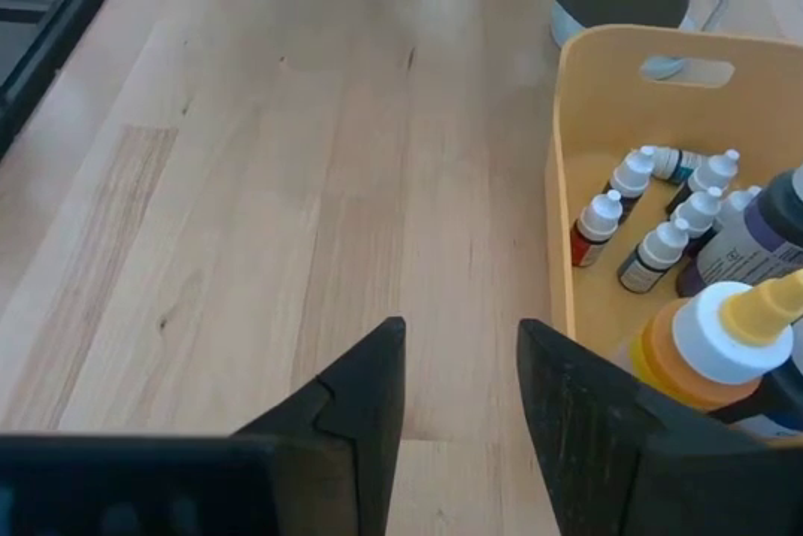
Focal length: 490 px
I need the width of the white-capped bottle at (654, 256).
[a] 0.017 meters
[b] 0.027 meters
a
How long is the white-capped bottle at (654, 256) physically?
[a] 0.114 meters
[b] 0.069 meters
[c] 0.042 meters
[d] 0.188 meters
c
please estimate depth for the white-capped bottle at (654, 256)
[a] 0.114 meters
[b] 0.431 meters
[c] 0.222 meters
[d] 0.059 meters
c
